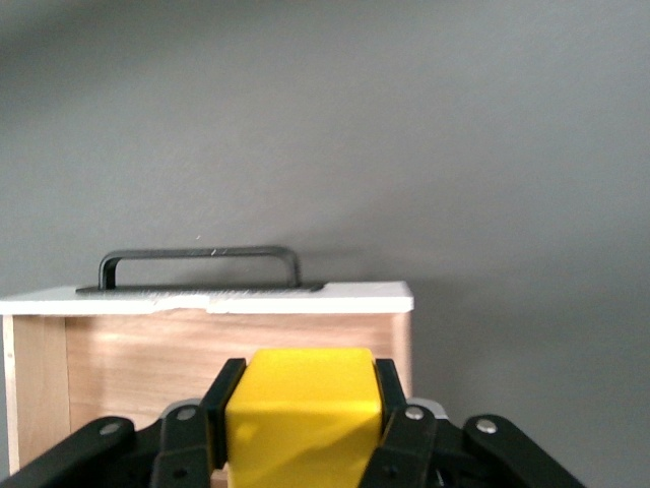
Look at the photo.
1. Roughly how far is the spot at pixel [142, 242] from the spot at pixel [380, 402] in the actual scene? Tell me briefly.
41.4cm or so.
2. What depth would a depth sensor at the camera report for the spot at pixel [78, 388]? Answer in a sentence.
The camera is 39.1cm from the spot at pixel [78, 388].
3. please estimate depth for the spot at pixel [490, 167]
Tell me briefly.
41.7cm or so.
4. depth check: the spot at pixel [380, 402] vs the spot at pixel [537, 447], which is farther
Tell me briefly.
The spot at pixel [380, 402], by depth.
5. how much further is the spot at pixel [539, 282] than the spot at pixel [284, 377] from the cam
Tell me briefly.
27.8cm.
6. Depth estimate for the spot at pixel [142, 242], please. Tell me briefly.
Roughly 46.2cm.
